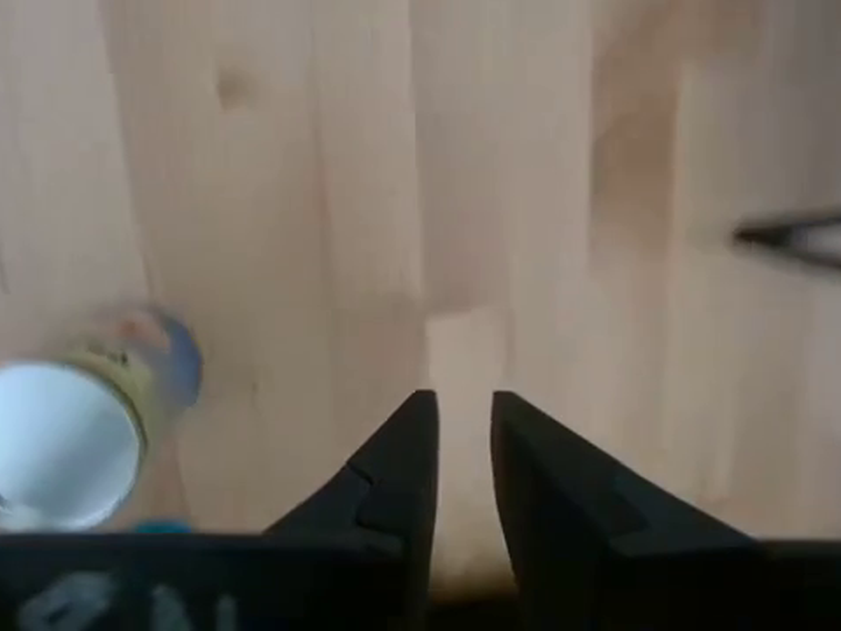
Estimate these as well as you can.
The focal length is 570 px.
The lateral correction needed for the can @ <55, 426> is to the left.
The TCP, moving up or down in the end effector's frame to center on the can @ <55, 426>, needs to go 0.054 metres down.
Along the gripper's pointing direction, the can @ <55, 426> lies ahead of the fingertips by 0.079 metres.
